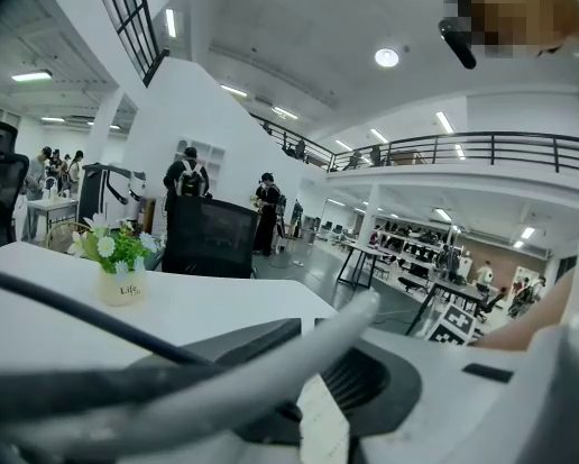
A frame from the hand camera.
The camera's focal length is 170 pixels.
### Depth-wise, the point at 193,323 or the point at 274,175: which comes first? Return JSON.
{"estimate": "point at 193,323"}

### What is the distance between the camera and the point at 324,216, in metres? Return JSON.
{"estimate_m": 6.47}

### Give the depth of the point at 441,238 relative to the camera. (Unit: metres) Return JSON.
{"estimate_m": 2.86}

### depth from camera for the point at 450,280
(Unit: metres) Return JSON.
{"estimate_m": 1.49}

